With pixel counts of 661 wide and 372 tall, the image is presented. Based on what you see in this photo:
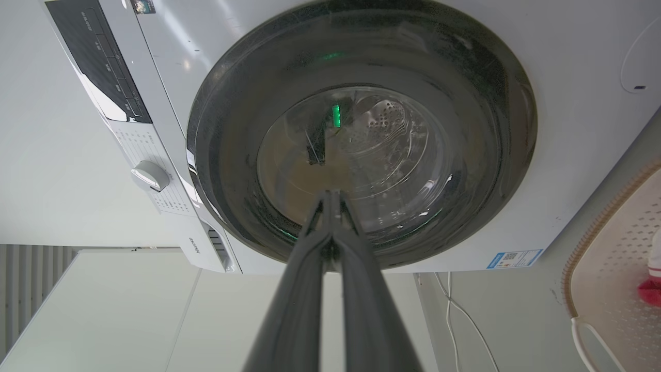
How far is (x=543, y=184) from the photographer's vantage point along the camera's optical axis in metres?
0.434

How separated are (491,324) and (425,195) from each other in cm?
65.6

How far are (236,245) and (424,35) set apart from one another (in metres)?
0.498

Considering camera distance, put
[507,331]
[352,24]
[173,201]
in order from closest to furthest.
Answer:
[352,24]
[173,201]
[507,331]

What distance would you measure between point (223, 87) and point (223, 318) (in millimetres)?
1152

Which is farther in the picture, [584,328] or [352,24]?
[584,328]

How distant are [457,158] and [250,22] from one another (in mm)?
324

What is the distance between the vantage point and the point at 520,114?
0.324 metres

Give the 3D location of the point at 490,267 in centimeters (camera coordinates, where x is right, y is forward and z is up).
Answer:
(38.3, 59.0, -19.9)

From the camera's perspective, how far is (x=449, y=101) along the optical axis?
1.012 ft

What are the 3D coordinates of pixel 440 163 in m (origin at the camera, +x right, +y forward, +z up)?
(0.177, 0.401, 0.030)

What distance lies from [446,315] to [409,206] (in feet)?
2.972

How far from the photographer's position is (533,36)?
0.288 m

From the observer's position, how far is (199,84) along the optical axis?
34.1 cm

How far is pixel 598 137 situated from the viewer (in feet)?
1.241

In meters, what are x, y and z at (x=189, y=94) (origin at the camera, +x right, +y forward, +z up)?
(-0.192, 0.353, 0.123)

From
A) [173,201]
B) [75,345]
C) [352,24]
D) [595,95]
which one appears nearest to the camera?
[352,24]

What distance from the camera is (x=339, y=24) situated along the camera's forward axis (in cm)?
25.0

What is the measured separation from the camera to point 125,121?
1.304ft

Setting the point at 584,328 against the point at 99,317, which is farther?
the point at 99,317

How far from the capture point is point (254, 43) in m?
0.281

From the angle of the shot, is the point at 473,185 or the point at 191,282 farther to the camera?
the point at 191,282

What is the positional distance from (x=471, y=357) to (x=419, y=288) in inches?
20.03
